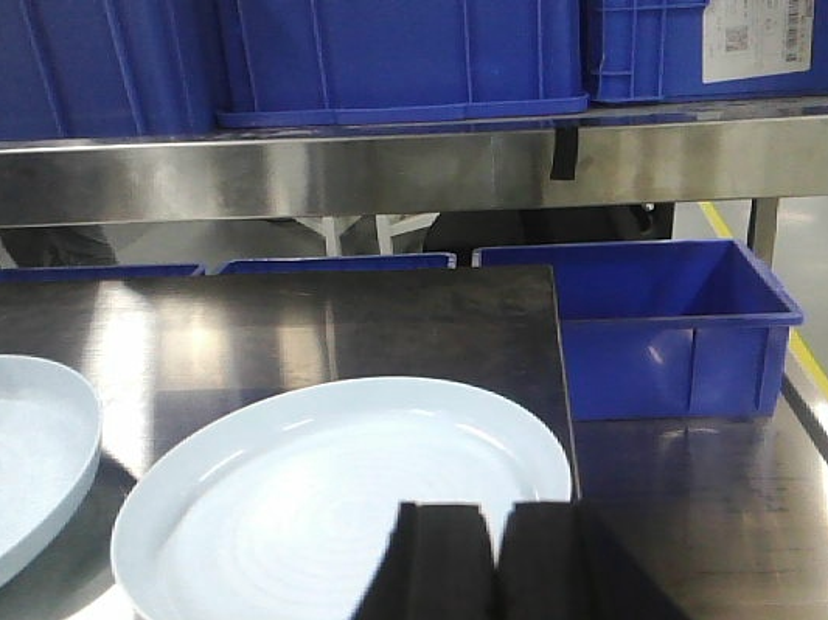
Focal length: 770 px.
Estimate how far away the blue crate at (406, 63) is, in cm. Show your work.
True size ≈ 31.9 cm
Edge pixels: (227, 63), (578, 63)
Apparent size = 578 − 227 = 351 px
Distance = focal length × true size / apparent size = 770 × 31.9 / 351 = 70.0 cm
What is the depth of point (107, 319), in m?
0.567
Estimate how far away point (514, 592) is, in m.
0.095
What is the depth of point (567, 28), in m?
0.686
